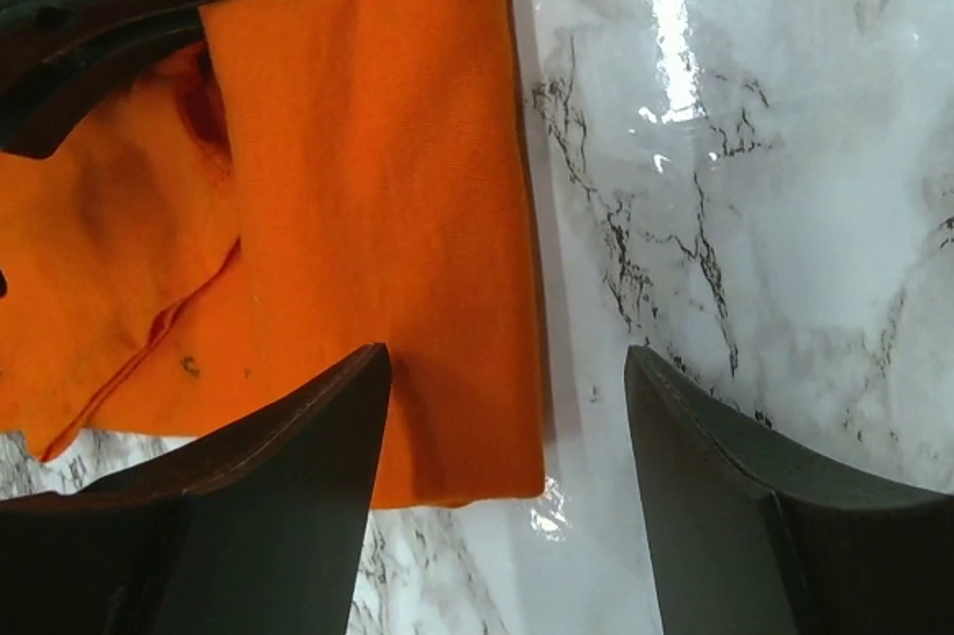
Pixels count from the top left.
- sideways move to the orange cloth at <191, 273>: 10.5 cm to the left
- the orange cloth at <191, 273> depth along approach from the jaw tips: 5.6 cm
